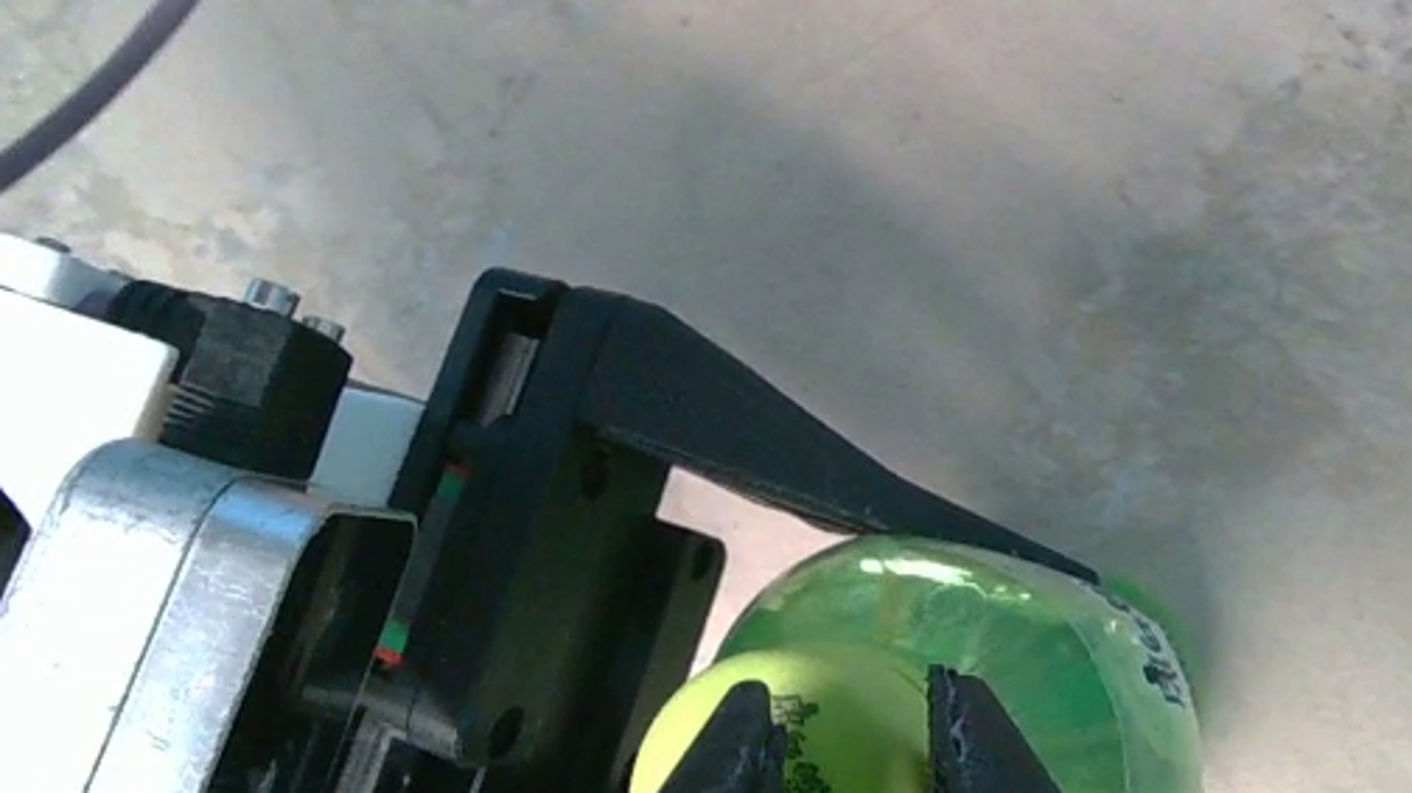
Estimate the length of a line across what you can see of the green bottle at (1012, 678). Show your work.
Real size ≈ 6.0 cm
Edge pixels: (810, 561), (1200, 787)
Size in the image = sqrt((1200 - 810)^2 + (787 - 561)^2) = 451 px
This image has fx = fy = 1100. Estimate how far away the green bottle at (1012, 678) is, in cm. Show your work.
Depth = focal length * real size / size in the image = 1100 * 6.0 / 451 = 14.6 cm
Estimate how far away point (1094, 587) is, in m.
0.155
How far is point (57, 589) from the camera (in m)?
0.096
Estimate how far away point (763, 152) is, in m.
0.368
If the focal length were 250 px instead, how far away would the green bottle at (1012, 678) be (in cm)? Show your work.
Depth = focal length * real size / size in the image = 250 * 6.0 / 451 = 3.3 cm
